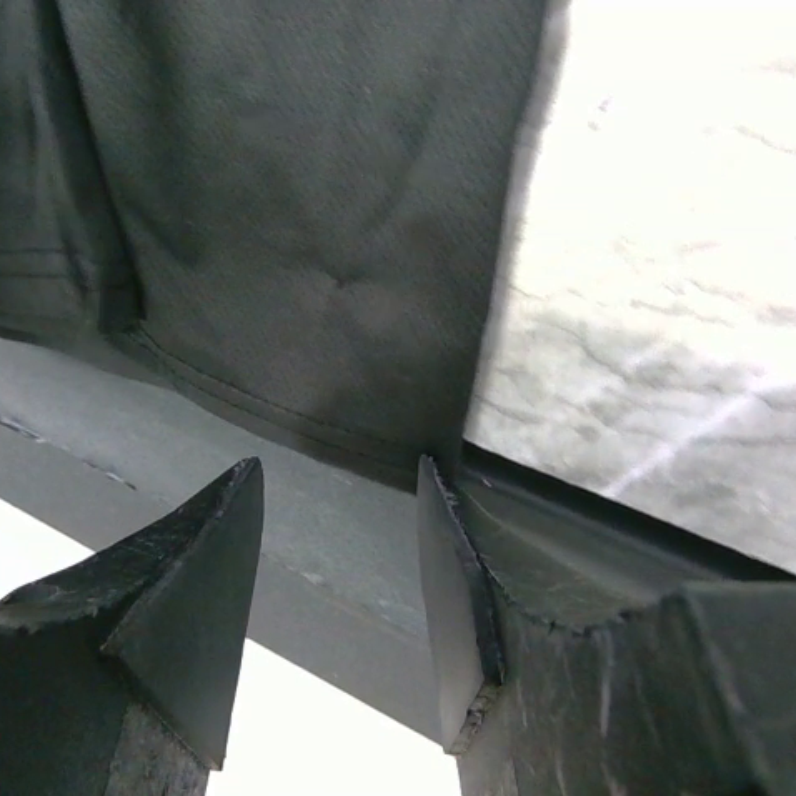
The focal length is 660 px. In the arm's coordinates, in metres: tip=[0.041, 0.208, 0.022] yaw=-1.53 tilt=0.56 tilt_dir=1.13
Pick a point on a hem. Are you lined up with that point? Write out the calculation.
Hem: at (298, 425)
Going straight down, the gripper lands at: (355, 458)
Error right in the picture ≈ -0.014 m
Error up in the picture ≈ 0.006 m
Picture right, in the arm's axes = (cos(yaw), sin(yaw)) = (cos(-1.53), sin(-1.53)) = (0.041, -0.999)
Picture up, in the arm's axes = (-sin(yaw), cos(yaw)) = (0.999, 0.041)
Move = error right * picture right + error up * picture up = -0.014 * (0.041, -0.999) + 0.006 * (0.999, 0.041) = (0.005, 0.014) m
Goal = tip + move = (0.041, 0.208) + (0.005, 0.014) = (0.046, 0.222) m
Length of the move = sqrt(0.005^2 + 0.014^2) = 0.015 m
Lined up (within 0.02 m)? 0.015 < 0.02, so yes
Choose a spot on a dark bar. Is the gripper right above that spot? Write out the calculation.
Dark bar: at (315, 550)
Going straight down, the gripper lands at: (355, 458)
Error right in the picture ≈ -0.016 m
Error up in the picture ≈ -0.044 m
Picture right, in the arm's axes = (cos(yaw), sin(yaw)) = (cos(-1.53), sin(-1.53)) = (0.041, -0.999)
Picture up, in the arm's axes = (-sin(yaw), cos(yaw)) = (0.999, 0.041)
Move = error right * picture right + error up * picture up = -0.016 * (0.041, -0.999) + (-0.044) * (0.999, 0.041) = (-0.045, 0.014) m
Goal = tip + move = (0.041, 0.208) + (-0.045, 0.014) = (-0.004, 0.222) m
Length of the move = sqrt((-0.045)^2 + 0.014^2) = 0.047 m
Lined up (within 0.02 m)? 0.047 >= 0.02, so no
